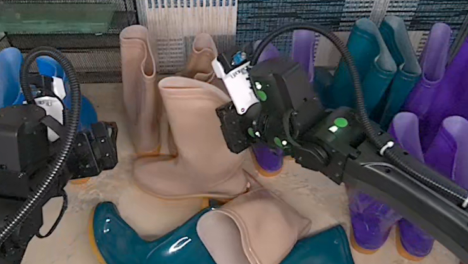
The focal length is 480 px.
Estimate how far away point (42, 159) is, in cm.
54.4
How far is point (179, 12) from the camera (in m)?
1.130
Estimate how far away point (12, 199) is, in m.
0.529
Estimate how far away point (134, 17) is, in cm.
109.0
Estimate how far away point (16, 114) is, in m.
0.534
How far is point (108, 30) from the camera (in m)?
0.963
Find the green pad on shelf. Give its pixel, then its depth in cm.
(0, 18), 99.7 cm
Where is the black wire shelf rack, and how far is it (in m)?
(79, 2), 1.112 m
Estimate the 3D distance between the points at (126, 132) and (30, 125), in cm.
58.4
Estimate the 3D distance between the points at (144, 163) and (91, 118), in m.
0.251
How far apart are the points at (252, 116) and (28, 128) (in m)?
0.304
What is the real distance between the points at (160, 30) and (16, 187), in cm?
71.4
